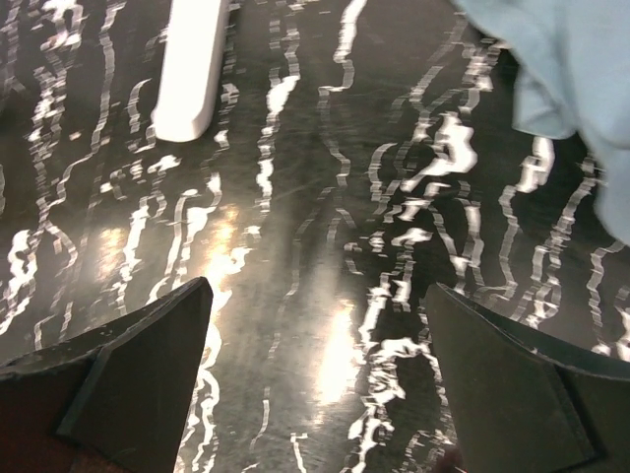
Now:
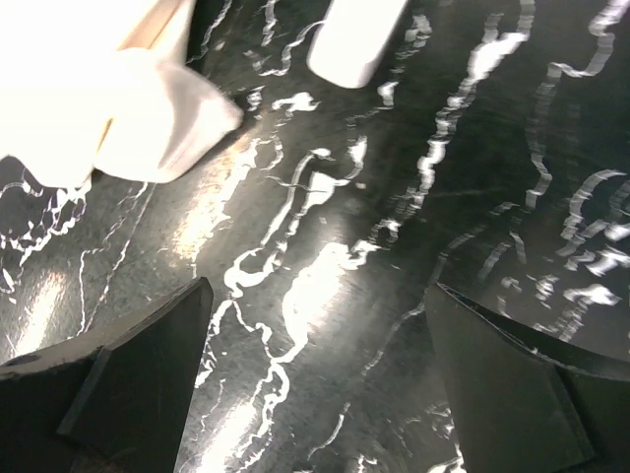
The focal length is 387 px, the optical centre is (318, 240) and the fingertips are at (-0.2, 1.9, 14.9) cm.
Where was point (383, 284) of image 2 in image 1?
[261, 277]
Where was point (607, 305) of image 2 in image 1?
[426, 241]
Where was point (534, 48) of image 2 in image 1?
[306, 82]
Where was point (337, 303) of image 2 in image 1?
[233, 303]
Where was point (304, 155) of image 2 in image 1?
[179, 198]
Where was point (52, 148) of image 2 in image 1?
out of view
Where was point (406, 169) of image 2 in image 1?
[250, 186]
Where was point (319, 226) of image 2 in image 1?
[204, 246]
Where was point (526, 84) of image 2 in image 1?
[309, 105]
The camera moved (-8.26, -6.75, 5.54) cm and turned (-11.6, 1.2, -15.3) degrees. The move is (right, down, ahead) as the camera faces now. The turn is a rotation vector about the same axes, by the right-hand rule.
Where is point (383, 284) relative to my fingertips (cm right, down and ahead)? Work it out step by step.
Match in image 1: (261, 277)
Lens distortion: small
With the camera's turn undone = (261, 277) rotated by (11.6, -1.2, 15.3) degrees = (255, 182)
Shift in x = 255 - 383 = -128 px
Pixels from centre = 255 - 318 = -63 px
Depth = (focal length * move right - pixels from centre * move ahead) / shift = (387 * (-8.26) - (-63) * 5.54) / (-128) = (-3196.62 - (-349.02)) / (-128) = -2847.6 / (-128) = 22.2 cm
Right of the camera = (x - centre x) * depth / focal length = (383 - 318) * 22.2 / 387 = 3.7 cm
Down from the camera = (y - centre y) * depth / focal length = (284 - 240) * 22.2 / 387 = 2.5 cm
From the fingertips = (right, down, depth) - fingertips = (3.7, 2.5, 22.2) - (-0.2, 1.9, 14.9) = (3.9, 0.6, 7.3) cm
Between the fingers? no
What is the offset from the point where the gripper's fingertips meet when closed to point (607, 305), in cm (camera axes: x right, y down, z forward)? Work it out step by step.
Match in image 1: (426, 241)
Lens distortion: small
With the camera's turn undone = (426, 241) rotated by (11.6, -1.2, 15.3) degrees = (425, 191)
Shift in x = 425 - 607 = -182 px
Pixels from centre = 425 - 318 = 107 px
Depth = (focal length * move right - pixels from centre * move ahead) / shift = (387 * (-8.26) - 107 * 5.54) / (-182) = (-3196.62 - 592.78) / (-182) = -3789.4 / (-182) = 20.8 cm
Right of the camera ≈ 15.8 cm
Down from the camera ≈ 3.6 cm
From the fingertips = (right, down, depth) - fingertips = (15.8, 3.6, 20.8) - (-0.2, 1.9, 14.9) = (16.0, 1.7, 5.9) cm
Between the fingers? no
